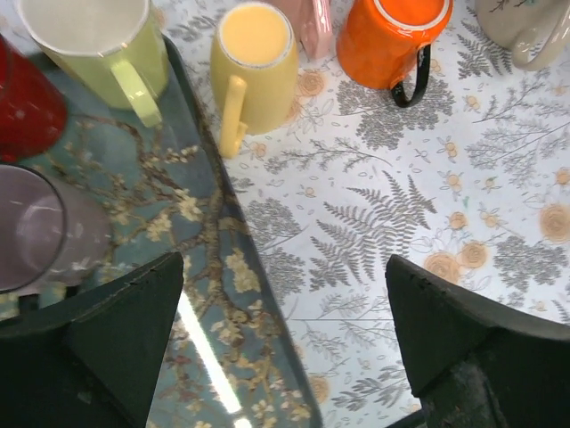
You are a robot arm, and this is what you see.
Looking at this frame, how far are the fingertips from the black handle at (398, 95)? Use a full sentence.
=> The gap between the jaw tips and the black handle at (398, 95) is about 27.8 cm.
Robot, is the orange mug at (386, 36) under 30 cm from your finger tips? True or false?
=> true
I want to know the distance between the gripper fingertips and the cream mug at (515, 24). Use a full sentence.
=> From the end effector fingertips to the cream mug at (515, 24) it is 39.5 cm.
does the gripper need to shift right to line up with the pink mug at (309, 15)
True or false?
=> true
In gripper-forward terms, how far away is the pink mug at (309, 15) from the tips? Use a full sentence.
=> The forward distance from the fingertips along the approach axis to the pink mug at (309, 15) is 26.0 cm.
